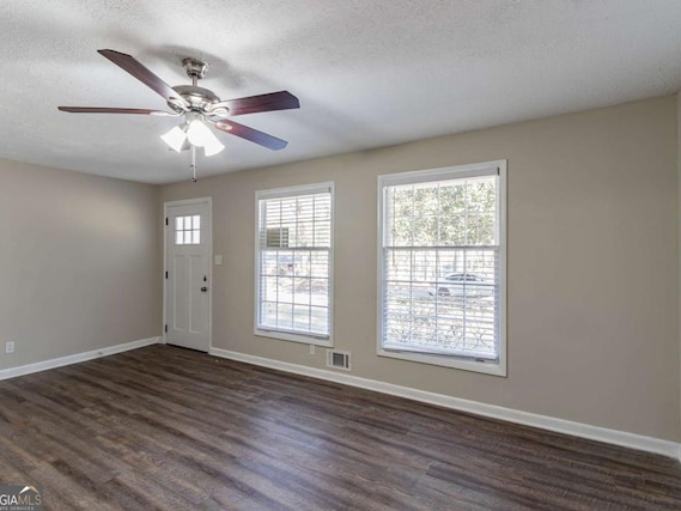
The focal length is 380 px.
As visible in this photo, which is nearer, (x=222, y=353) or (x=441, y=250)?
(x=441, y=250)

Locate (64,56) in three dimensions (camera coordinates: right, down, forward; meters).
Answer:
(-1.45, -1.04, 2.02)

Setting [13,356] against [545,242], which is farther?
[13,356]

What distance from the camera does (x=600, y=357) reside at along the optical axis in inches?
105

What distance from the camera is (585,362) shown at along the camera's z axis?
8.95 ft

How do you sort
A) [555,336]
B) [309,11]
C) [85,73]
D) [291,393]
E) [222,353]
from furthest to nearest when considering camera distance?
1. [222,353]
2. [291,393]
3. [555,336]
4. [85,73]
5. [309,11]

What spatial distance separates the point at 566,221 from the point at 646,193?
19.8 inches

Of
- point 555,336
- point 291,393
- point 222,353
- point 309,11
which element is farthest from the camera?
point 222,353

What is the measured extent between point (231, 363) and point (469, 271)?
3.08 meters

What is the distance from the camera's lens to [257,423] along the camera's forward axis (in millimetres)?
3046

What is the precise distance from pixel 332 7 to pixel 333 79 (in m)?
0.65

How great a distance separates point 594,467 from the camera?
236cm

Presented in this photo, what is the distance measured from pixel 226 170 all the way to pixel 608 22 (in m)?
4.06

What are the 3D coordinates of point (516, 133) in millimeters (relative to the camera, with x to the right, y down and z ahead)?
(1406, -975, 2990)

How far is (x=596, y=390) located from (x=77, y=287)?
18.3ft

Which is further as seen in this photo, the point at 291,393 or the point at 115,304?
the point at 115,304

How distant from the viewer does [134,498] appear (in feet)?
6.98

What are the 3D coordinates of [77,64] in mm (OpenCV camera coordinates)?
(-1428, -1040, 2092)

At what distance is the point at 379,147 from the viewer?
12.0 feet

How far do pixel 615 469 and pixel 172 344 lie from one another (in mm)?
5266

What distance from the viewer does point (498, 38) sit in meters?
1.83

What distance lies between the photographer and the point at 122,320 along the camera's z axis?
5286 millimetres

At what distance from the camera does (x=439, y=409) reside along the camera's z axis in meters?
3.25
